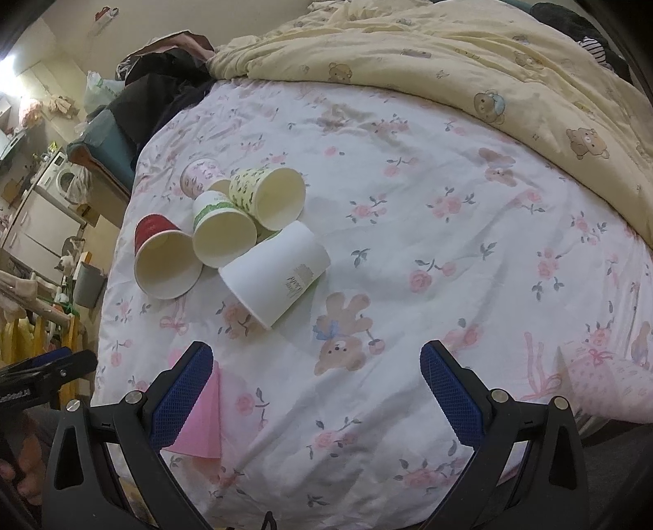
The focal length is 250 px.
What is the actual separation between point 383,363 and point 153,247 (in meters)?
0.255

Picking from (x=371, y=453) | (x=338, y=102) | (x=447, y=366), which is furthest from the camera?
(x=338, y=102)

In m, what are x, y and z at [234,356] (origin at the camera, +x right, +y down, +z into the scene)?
(-0.091, 0.091, 0.228)

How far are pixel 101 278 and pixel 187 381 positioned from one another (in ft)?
5.489

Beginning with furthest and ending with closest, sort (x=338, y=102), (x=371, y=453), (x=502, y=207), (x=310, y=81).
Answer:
(x=310, y=81) → (x=338, y=102) → (x=502, y=207) → (x=371, y=453)

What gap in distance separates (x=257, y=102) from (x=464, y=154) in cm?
45.4

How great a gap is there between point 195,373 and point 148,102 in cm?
95.2

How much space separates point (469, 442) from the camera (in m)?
0.058

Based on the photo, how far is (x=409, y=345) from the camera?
0.626 ft

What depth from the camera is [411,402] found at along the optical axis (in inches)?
6.32

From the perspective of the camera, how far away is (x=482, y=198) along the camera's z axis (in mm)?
229

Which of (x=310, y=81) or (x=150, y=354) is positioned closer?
(x=150, y=354)

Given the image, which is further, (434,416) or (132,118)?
(132,118)

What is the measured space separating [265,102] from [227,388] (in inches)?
21.55

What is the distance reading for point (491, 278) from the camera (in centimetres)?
19.1

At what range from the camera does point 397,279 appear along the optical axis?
0.742 ft

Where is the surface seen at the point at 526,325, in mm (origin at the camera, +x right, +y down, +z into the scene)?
(166, 48, 156)

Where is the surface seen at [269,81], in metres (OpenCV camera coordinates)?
(-0.144, -0.489, 0.530)

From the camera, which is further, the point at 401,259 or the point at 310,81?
the point at 310,81

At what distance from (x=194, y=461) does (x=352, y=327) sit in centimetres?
21.1

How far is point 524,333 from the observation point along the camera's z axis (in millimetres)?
154

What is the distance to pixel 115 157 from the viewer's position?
0.421 metres

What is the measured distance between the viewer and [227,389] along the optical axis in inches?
8.30
